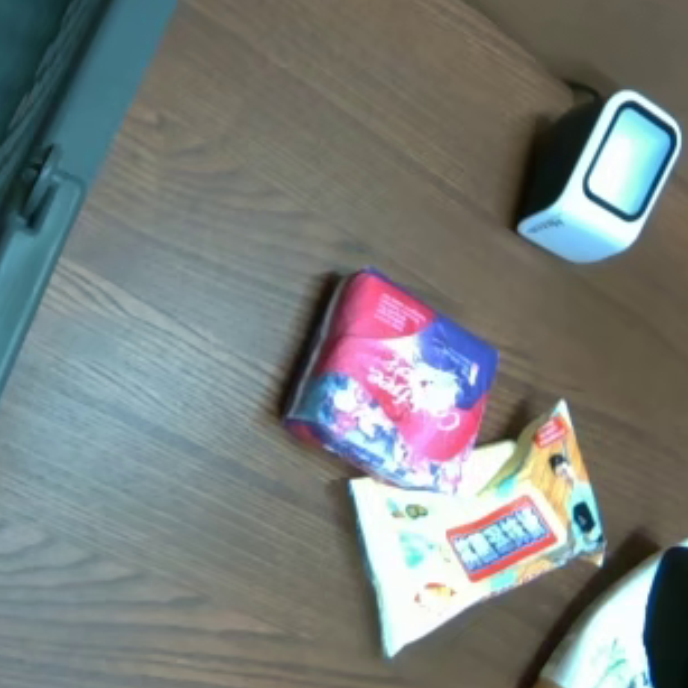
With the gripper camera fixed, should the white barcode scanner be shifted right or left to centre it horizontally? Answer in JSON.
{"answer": "left"}
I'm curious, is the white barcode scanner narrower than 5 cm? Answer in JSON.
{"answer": false}
